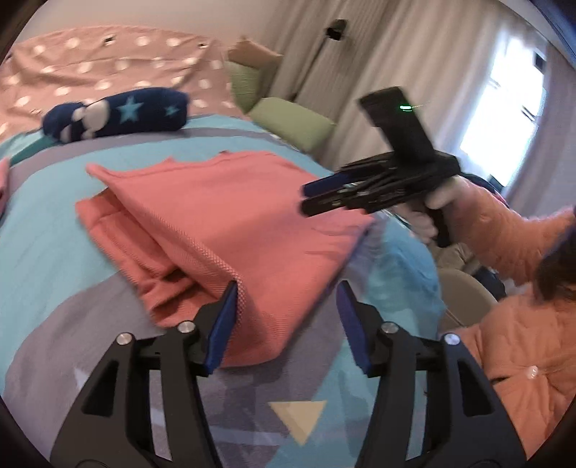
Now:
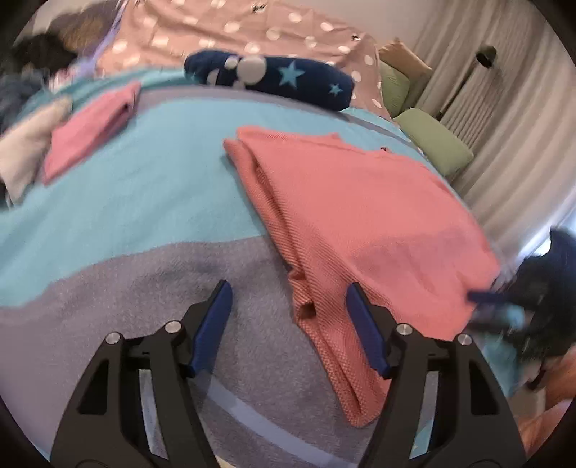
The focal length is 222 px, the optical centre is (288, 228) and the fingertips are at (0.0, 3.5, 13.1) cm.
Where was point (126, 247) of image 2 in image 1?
[37, 320]
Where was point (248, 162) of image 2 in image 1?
[94, 218]
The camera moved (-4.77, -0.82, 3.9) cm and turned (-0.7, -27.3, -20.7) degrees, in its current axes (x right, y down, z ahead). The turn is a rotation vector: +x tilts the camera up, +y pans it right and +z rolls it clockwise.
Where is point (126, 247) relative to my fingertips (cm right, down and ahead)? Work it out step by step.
Same point in image 1: (37, 320)
Lens distortion: too large to triangulate
Depth ~ 11.3 cm
Right of the camera ~ -10.2 cm
Down from the camera ~ 1.2 cm
Offset = (right, down, depth) - fingertips = (-10.2, 1.2, 11.3) - (0.0, 3.5, 13.1) = (-10.2, -2.3, -1.8) cm
Between the fingers? no
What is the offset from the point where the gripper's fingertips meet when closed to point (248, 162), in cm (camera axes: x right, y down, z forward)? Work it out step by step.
Same point in image 1: (94, 218)
Lens distortion: too large to triangulate
Depth ~ 17.4 cm
Right of the camera ~ -3.3 cm
Down from the camera ~ -5.4 cm
Offset = (right, down, depth) - fingertips = (-3.3, -5.4, 17.4) - (0.0, 3.5, 13.1) = (-3.3, -8.9, 4.3) cm
Between the fingers? no
